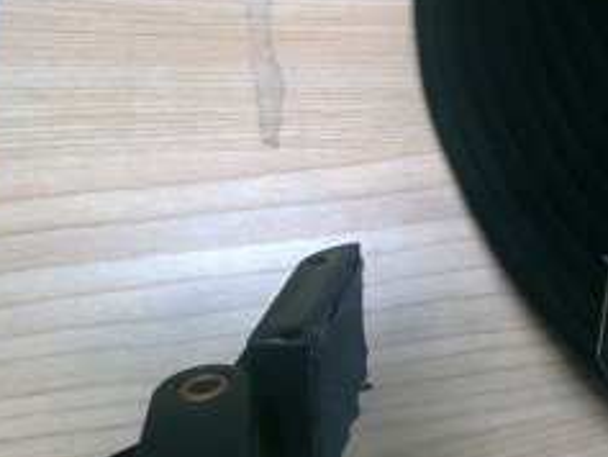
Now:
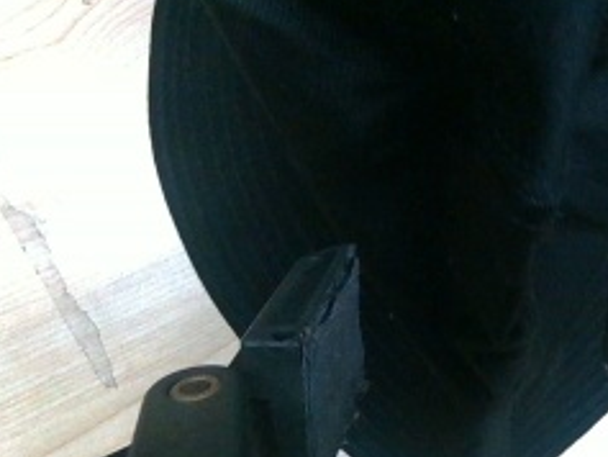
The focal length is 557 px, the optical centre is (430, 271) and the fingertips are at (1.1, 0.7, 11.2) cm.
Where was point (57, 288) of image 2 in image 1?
[261, 36]
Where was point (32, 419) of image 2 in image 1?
[160, 143]
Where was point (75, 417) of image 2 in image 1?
[211, 160]
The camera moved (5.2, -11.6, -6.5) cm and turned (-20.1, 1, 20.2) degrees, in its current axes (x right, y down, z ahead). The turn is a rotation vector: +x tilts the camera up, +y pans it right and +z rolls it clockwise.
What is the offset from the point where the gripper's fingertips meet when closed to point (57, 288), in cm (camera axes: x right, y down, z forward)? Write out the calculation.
In image 1: (261, 36)
Lens distortion: small
With the camera's turn undone = (261, 36) rotated by (20.1, -1, -20.2) degrees = (84, -142)
Parallax in y = -142 - 288 = -430 px
Pixels from centre = -142 - 271 = -413 px
Depth = (focal length * move down - pixels from centre * move ahead) / parallax = (557 * (-11.6) - (-413) * (-6.5)) / (-430) = (-6461.2 - 2684.5) / (-430) = -9145.7 / (-430) = 21.3 cm
Right of the camera = (x - centre x) * depth / focal length = (57 - 430) * 21.3 / 557 = -14.3 cm
Down from the camera = (y - centre y) * depth / focal length = (288 - 271) * 21.3 / 557 = 0.7 cm
Offset = (right, down, depth) - fingertips = (-14.3, 0.7, 21.3) - (1.1, 0.7, 11.2) = (-15.4, 0.0, 10.1) cm
Would closing now pinch that exact spot? no
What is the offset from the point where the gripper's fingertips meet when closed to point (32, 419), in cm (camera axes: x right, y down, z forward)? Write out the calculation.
In image 1: (160, 143)
Lens distortion: small
With the camera's turn undone = (160, 143) rotated by (20.1, -1, -20.2) degrees = (45, 38)
Parallax in y = 38 - 419 = -381 px
Pixels from centre = 38 - 271 = -233 px
Depth = (focal length * move down - pixels from centre * move ahead) / parallax = (557 * (-11.6) - (-233) * (-6.5)) / (-381) = (-6461.2 - 1514.5) / (-381) = -7975.7 / (-381) = 20.9 cm
Right of the camera ~ -15.1 cm
Down from the camera ~ 5.6 cm
Offset = (right, down, depth) - fingertips = (-15.1, 5.6, 20.9) - (1.1, 0.7, 11.2) = (-16.2, 4.9, 9.7) cm
Would closing now pinch that exact spot? no
